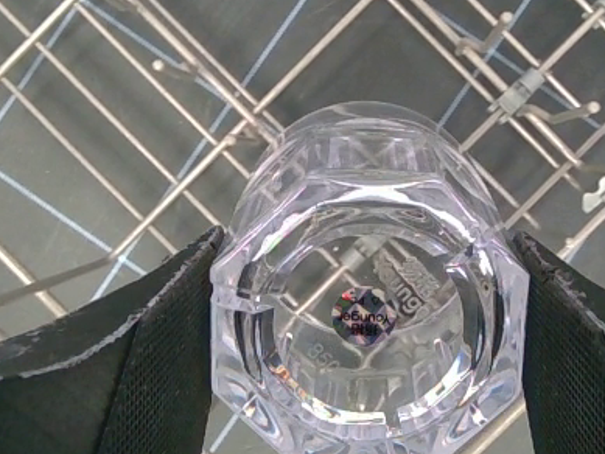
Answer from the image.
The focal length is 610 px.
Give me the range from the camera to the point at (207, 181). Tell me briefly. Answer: Somewhere near 35.4 cm.
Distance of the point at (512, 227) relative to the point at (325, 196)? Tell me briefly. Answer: Just about 24.1 cm.
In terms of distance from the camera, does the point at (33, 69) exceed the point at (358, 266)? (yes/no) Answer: yes
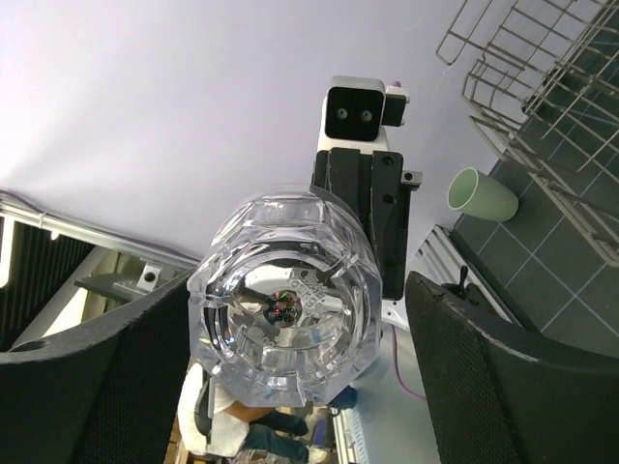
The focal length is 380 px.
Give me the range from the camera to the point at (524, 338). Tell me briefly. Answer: Somewhere near 8.4 cm.
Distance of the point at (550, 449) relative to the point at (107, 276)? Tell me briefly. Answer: Just about 92.5 cm.
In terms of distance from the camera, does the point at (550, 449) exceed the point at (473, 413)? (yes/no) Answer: no
